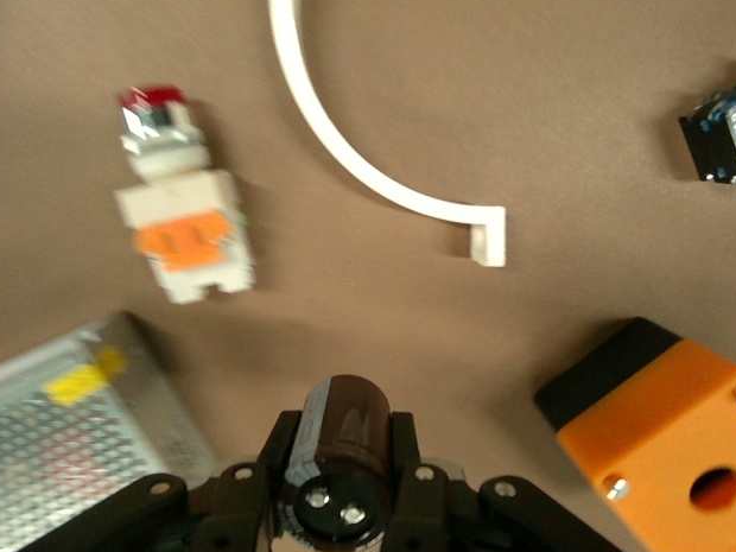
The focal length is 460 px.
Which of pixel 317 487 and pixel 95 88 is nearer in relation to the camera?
pixel 317 487

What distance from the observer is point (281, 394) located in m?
0.225

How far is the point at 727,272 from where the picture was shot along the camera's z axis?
21.9 centimetres

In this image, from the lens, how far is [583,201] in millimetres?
207

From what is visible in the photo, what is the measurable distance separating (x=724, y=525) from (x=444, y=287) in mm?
151

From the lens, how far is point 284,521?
122mm

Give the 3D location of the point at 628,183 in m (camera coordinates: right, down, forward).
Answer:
(0.118, -0.042, 0.206)

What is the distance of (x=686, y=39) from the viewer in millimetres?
192

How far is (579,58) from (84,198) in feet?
0.719

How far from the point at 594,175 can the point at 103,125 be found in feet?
0.697

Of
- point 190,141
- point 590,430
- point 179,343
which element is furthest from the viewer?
point 179,343

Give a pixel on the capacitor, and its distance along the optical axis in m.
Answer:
[341, 468], 0.116 m

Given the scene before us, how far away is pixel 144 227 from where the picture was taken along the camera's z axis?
0.173 m

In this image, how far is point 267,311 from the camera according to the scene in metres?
0.214

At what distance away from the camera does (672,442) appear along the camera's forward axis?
0.176m

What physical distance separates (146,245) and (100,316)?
63 mm

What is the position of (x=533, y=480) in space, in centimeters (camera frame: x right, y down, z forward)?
(8.9, 11.0, 24.4)

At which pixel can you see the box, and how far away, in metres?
(667,431), 0.175 metres

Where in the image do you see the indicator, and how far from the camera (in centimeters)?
[181,216], 17.2 centimeters

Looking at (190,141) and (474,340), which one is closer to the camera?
(190,141)
